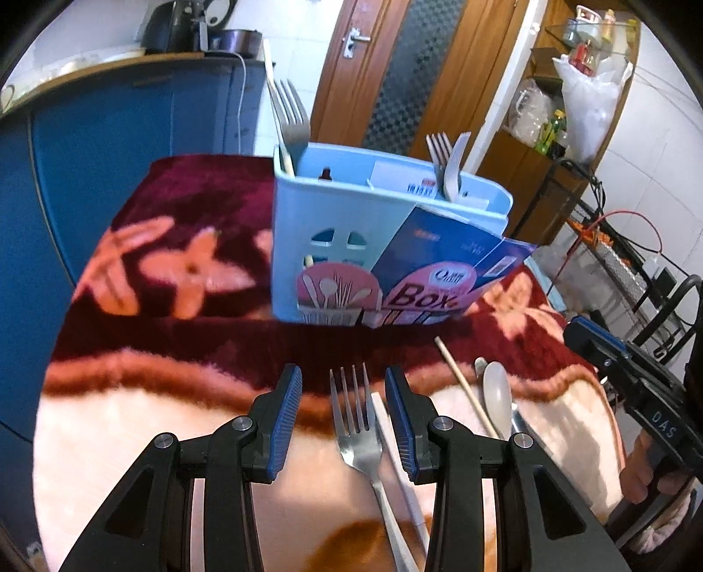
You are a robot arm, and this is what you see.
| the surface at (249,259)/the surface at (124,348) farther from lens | the surface at (249,259) |
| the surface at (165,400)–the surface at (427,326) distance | 20 centimeters |
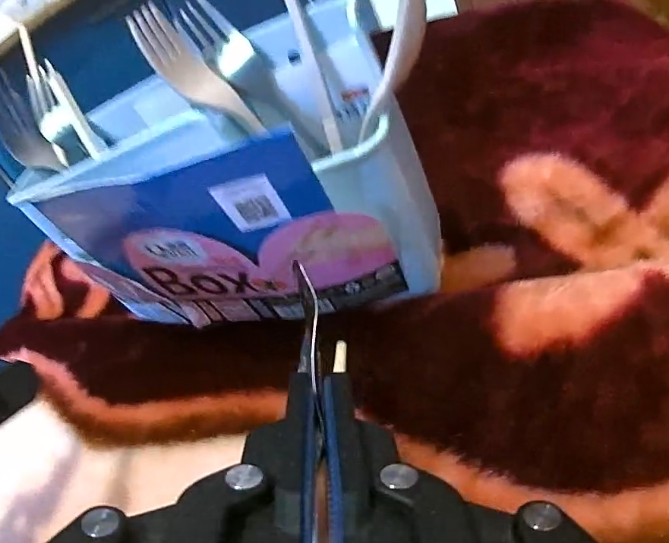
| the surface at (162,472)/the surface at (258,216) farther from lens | the surface at (162,472) |
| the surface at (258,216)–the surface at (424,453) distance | 10 centimeters |
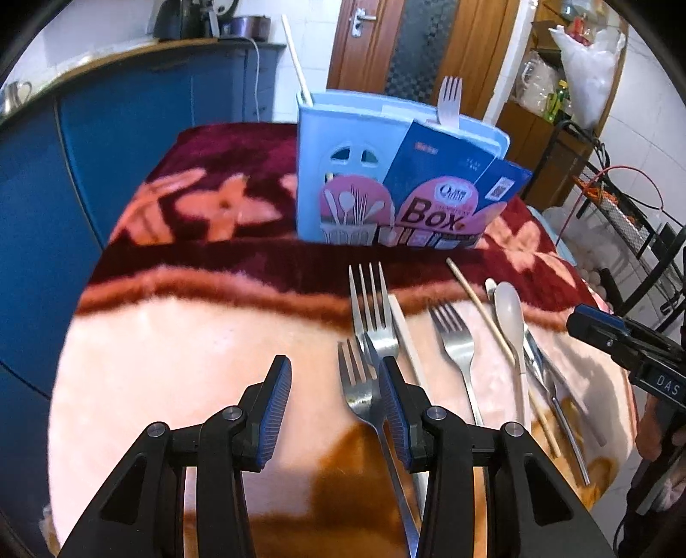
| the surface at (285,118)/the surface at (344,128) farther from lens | the surface at (285,118) |
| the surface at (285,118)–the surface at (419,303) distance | 154 centimeters |
